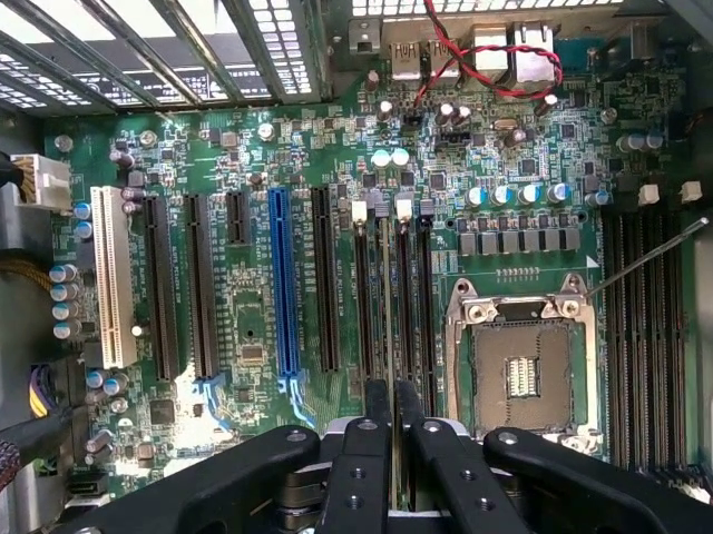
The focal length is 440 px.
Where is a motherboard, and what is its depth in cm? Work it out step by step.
Pixel: (273, 258)
Edge pixels: (57, 284), (641, 251)
Span in the image = sqrt((641 - 57)^2 + (284 - 251)^2) = 585 px
Physical span: about 29.1 cm
Depth = focal length * physical span / span in the image = 440 * 29.1 / 585 = 21.9 cm
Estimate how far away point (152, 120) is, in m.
0.217
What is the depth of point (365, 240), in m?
0.217
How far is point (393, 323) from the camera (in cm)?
22.0
